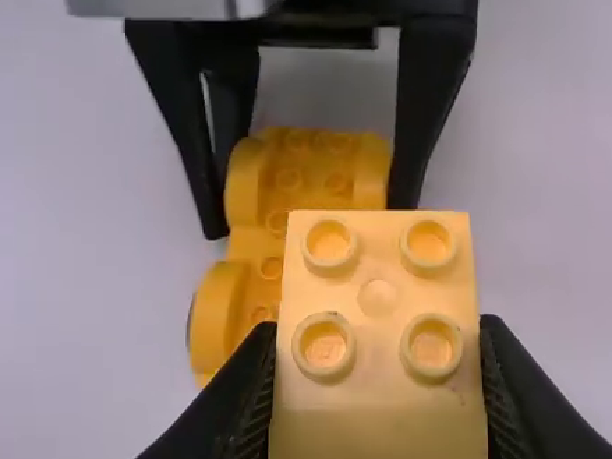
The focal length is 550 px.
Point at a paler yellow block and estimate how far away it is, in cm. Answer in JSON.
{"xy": [378, 382], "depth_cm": 8.1}
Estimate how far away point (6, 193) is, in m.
0.213
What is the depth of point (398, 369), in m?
0.082
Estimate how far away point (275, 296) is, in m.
0.170
